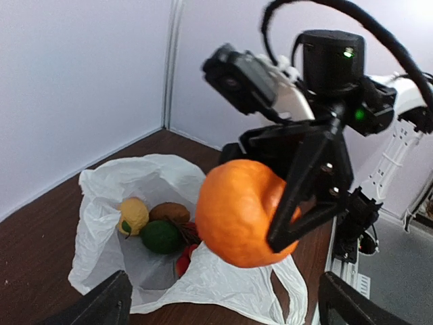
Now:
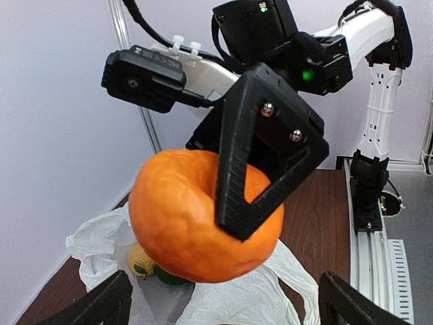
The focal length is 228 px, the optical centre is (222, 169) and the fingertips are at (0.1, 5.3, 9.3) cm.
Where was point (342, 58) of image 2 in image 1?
[390, 111]
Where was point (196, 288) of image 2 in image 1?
[193, 263]
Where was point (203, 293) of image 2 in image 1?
[202, 270]
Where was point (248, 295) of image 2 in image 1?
[241, 282]
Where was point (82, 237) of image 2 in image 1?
[100, 175]
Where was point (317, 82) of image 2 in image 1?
[364, 124]
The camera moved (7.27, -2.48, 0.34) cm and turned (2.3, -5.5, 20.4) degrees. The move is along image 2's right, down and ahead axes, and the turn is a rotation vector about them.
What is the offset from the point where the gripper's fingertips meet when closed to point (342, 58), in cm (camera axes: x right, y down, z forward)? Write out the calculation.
In image 1: (390, 111)
Lens distortion: too large to triangulate
Estimated depth ≈ 19.3 cm
Right of the camera ≈ 12.3 cm
Down from the camera ≈ -11.4 cm
Offset = (right, down, depth) - fingertips = (12.3, -11.4, 19.3) - (0.1, 5.3, 9.3) = (12.2, -16.7, 10.0) cm
Would closing now pinch that exact spot? no
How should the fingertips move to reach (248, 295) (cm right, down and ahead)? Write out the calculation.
In image 1: (241, 282)
Lens distortion: large, but it has little effect on this depth
Without the rotation = (241, 282) rotated by (-2.3, 5.5, -20.4) degrees = (305, 278)
Parallax in x = 305 - 248 = 57 px
Pixels from centre = 305 - 222 = 83 px
Depth = (focal length × move right - pixels from centre × move ahead) / parallax = (228 × 7.27 - 83 × 0.34) / 57 = (1657.56 - 28.22) / 57 = 1629.34 / 57 = 28.6 cm
Right of the camera ≈ 3.7 cm
Down from the camera ≈ 17.7 cm
Offset = (right, down, depth) - fingertips = (3.7, 17.7, 28.6) - (0.1, 5.3, 9.3) = (3.6, 12.4, 19.3) cm
Would closing now pinch that exact spot? no
